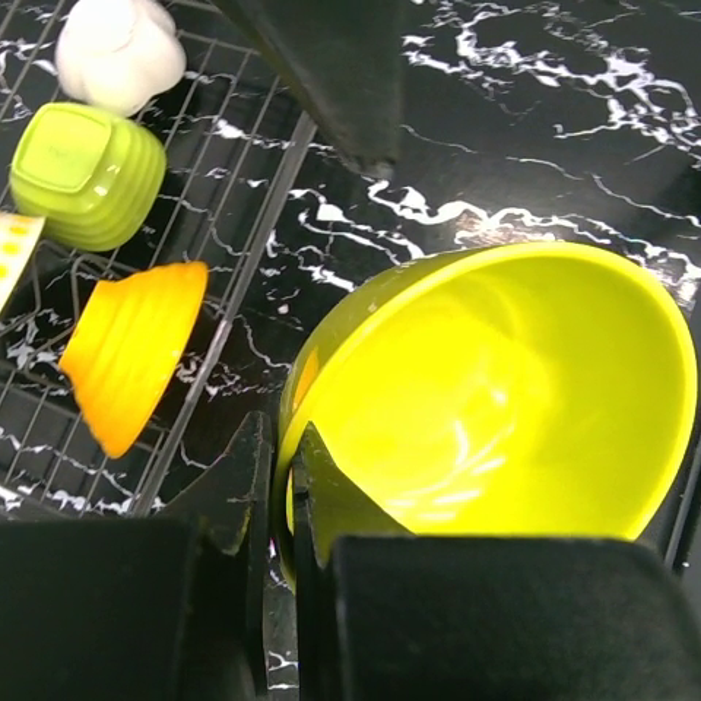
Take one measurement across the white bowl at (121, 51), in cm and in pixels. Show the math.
True span ≈ 9.5 cm
Edge pixels: (54, 58), (184, 58)
Span in the image = 184 - 54 = 130 px
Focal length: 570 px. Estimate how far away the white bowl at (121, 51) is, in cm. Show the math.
Depth = focal length × true span / span in the image = 570 × 9.5 / 130 = 41.7 cm
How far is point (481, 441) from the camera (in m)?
0.18
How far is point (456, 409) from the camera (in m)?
0.18
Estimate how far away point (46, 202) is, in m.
0.38
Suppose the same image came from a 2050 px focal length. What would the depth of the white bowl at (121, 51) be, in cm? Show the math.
Depth = focal length × true span / span in the image = 2050 × 9.5 / 130 = 149.8 cm
